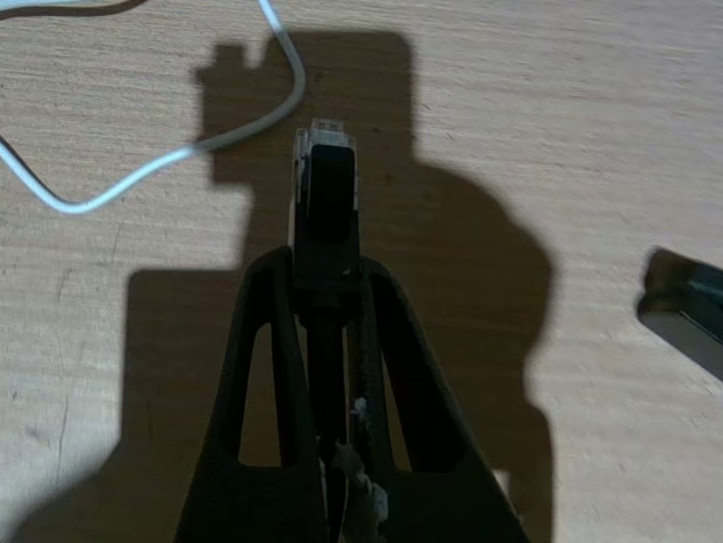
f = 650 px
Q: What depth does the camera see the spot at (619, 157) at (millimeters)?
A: about 198 millimeters
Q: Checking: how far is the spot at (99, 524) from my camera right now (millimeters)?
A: about 158 millimeters
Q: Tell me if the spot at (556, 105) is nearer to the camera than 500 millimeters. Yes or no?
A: yes
